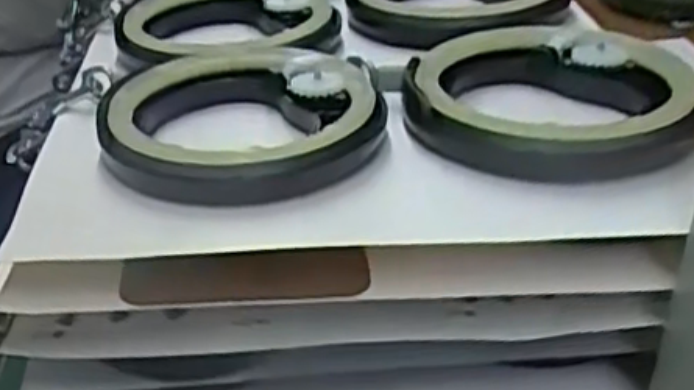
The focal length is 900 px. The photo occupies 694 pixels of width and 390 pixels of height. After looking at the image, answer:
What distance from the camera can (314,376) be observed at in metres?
0.402

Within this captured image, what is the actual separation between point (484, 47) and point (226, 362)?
21.2cm

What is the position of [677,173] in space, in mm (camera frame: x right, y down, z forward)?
(134, -8, 390)

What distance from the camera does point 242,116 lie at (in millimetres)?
469

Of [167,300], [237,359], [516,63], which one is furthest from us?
[516,63]

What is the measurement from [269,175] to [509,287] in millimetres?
107

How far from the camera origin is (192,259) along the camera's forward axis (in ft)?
1.160

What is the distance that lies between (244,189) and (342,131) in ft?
0.156

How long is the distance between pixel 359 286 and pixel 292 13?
24.3 cm

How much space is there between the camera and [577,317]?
383 mm

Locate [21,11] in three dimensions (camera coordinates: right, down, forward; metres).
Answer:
(-0.358, -0.203, 0.977)

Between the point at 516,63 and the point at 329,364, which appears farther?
the point at 516,63

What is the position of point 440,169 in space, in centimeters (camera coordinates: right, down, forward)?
(4.1, -1.1, 41.2)

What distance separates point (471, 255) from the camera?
0.363 meters

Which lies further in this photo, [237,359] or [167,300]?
[237,359]

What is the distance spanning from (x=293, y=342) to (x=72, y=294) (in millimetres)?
94

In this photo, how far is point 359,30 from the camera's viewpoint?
577mm

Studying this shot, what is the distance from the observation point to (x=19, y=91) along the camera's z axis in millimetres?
1010

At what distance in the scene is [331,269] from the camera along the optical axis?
14.12 inches

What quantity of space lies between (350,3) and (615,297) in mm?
275

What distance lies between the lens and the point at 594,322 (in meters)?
0.384

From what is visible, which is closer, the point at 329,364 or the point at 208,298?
the point at 208,298

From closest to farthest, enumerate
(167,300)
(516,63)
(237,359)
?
(167,300)
(237,359)
(516,63)
